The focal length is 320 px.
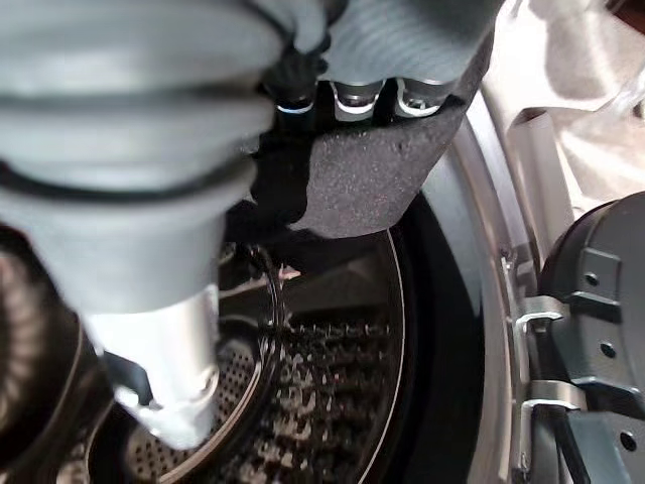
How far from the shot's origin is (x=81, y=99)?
1.60 inches

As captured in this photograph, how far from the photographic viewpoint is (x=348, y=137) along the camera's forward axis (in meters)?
0.104

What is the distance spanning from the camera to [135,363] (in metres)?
0.074

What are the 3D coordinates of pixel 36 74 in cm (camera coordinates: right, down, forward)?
(-3.4, -2.3, 3.9)

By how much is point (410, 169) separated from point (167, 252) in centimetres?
8.9

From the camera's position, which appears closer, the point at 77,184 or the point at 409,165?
the point at 77,184

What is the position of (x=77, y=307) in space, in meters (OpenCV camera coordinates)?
(-0.047, 0.010, 0.065)

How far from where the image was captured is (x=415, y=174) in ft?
0.382

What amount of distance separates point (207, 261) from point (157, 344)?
0.023m

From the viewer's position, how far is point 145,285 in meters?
0.061

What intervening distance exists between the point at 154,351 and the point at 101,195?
39 mm

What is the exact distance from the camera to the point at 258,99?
0.183ft

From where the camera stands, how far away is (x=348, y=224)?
13.3 centimetres

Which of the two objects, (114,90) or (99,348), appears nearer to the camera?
(114,90)

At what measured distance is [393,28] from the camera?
0.211 feet

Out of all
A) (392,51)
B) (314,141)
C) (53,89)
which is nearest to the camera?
(53,89)
